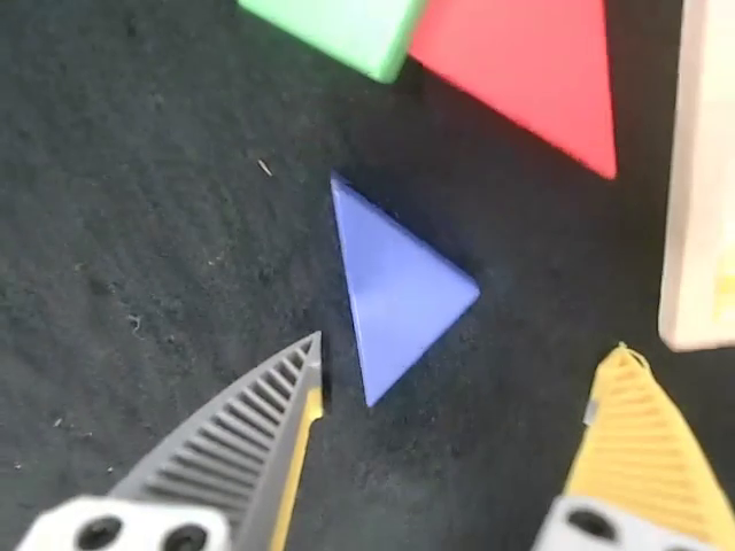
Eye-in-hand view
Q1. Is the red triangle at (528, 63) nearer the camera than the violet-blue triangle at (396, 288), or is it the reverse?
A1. red triangle

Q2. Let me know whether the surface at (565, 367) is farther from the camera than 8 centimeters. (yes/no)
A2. Yes

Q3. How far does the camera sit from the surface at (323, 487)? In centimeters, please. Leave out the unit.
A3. 18.2

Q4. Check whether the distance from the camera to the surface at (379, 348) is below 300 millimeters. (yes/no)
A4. Yes

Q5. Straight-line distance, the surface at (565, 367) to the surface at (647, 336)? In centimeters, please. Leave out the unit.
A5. 2.5

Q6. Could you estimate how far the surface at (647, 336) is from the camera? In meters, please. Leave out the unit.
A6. 0.154

